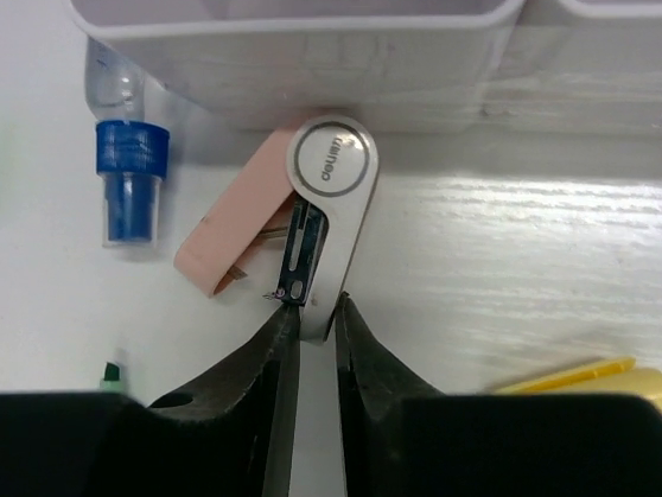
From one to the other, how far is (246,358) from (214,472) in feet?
0.15

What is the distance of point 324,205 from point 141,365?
0.295ft

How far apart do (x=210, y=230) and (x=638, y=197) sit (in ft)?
0.42

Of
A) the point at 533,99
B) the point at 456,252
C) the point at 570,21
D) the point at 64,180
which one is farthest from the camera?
the point at 64,180

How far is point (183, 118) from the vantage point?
167mm

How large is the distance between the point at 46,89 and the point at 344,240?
0.443 feet

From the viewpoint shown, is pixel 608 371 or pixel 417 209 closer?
pixel 608 371

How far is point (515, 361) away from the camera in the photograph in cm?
14.2

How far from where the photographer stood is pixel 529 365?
5.58 inches

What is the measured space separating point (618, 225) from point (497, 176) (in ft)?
0.13

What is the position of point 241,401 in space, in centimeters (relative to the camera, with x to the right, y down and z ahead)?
(-1.4, 2.3, 7.1)

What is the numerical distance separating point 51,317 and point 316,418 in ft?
0.34

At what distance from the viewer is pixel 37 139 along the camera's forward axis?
178 millimetres

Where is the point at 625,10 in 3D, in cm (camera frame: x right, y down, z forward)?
(5.1, -4.1, 8.0)

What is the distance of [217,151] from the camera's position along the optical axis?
16.4 cm

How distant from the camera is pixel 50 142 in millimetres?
177

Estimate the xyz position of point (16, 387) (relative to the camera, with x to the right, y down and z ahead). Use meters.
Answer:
(-0.117, 0.052, 0.173)

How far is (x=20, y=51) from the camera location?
182mm

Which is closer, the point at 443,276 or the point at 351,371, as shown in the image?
the point at 351,371

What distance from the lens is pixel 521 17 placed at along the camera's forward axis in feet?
0.28

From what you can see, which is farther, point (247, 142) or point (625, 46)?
point (247, 142)

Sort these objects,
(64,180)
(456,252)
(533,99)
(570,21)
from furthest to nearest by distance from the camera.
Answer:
(64,180), (456,252), (533,99), (570,21)

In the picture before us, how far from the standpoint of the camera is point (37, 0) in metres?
0.18
